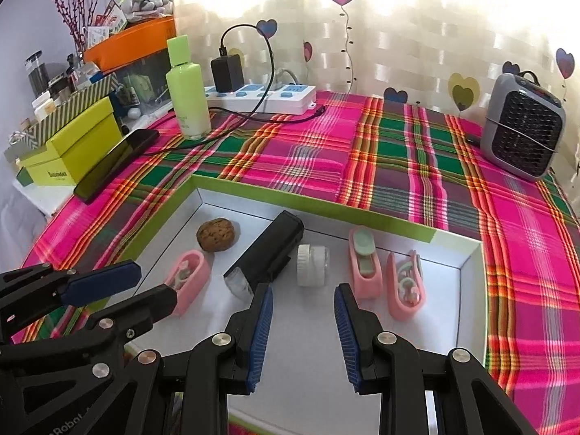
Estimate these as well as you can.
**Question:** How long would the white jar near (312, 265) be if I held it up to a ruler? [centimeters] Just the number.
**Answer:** 2.6

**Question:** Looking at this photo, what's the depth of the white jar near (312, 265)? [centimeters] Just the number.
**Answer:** 15.1

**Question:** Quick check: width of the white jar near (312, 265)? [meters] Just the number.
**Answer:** 0.019

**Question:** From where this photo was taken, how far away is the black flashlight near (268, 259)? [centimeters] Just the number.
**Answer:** 15.7

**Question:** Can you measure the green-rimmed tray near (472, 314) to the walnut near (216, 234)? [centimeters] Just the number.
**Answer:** 18.4

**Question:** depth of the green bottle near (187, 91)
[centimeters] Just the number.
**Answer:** 27.2

